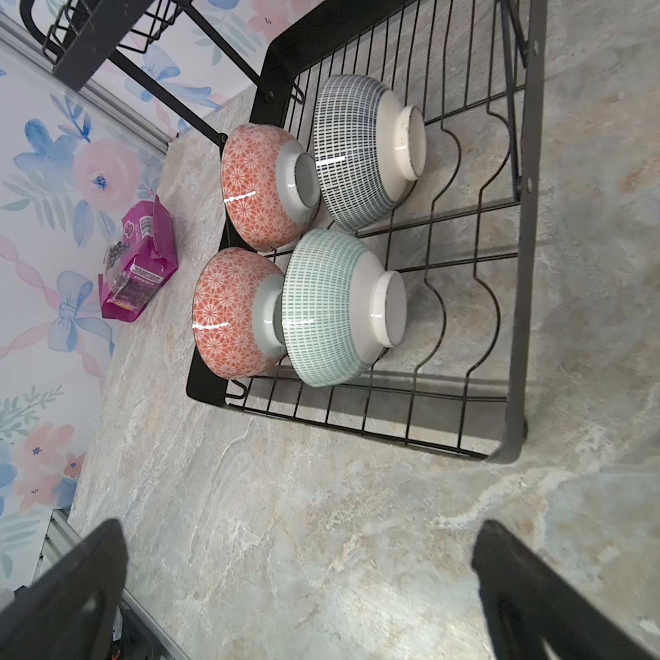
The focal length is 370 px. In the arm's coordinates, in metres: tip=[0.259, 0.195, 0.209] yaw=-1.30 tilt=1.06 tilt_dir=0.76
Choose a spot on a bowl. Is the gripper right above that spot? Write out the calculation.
Bowl: pixel (344, 298)
Spot straight below the gripper: (507, 521)
Error right in the image ~ -0.050 m
Error up in the image ~ 0.123 m
Image right, in the arm's axes = (cos(yaw), sin(yaw)) = (cos(-1.30), sin(-1.30)) = (0.267, -0.964)
Image up, in the arm's axes = (-sin(yaw), cos(yaw)) = (0.964, 0.267)
Move = error right * image right + error up * image up = -0.050 * (0.267, -0.964) + 0.123 * (0.964, 0.267) = (0.105, 0.081) m
Goal = tip + move = (0.259, 0.195) + (0.105, 0.081) = (0.364, 0.276) m
Distance to move = sqrt(0.105**2 + 0.081**2) = 0.133 m
Lined up (within 0.02 m)? 0.133 >= 0.02, so no
